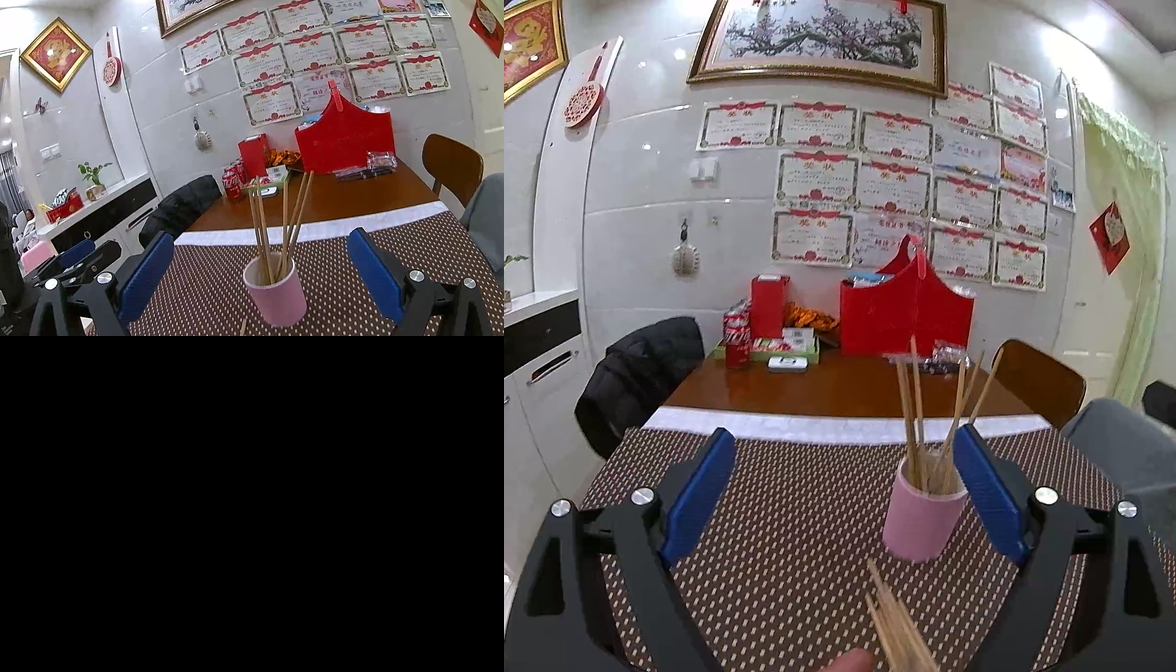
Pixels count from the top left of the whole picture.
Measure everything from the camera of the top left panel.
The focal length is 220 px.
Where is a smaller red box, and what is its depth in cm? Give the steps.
Position in the image: (254, 154)
Opposite edges: (241, 160), (265, 154)
Span in the image = sqrt((265 - 241)^2 + (160 - 154)^2) = 25 px
True span ≈ 11.5 cm
Depth = focal length * true span / span in the image = 220 * 11.5 / 25 = 101.2 cm
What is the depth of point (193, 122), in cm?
120.7
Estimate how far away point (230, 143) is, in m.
1.185
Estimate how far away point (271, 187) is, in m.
0.873
